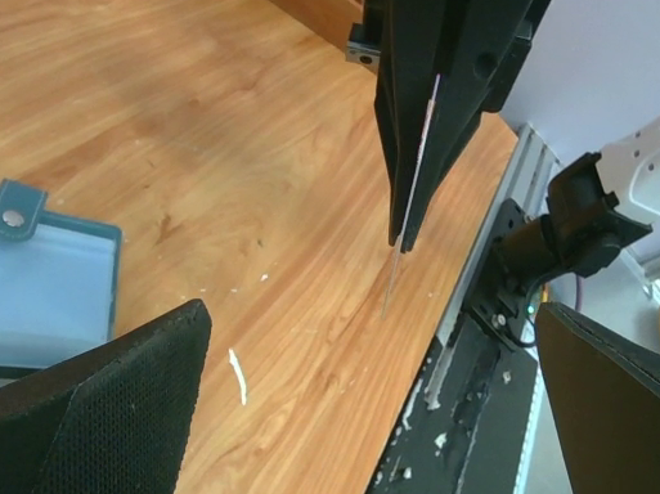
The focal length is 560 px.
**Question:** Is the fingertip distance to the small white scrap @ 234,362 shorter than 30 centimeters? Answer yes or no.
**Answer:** yes

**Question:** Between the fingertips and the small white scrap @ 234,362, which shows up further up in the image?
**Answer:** the fingertips

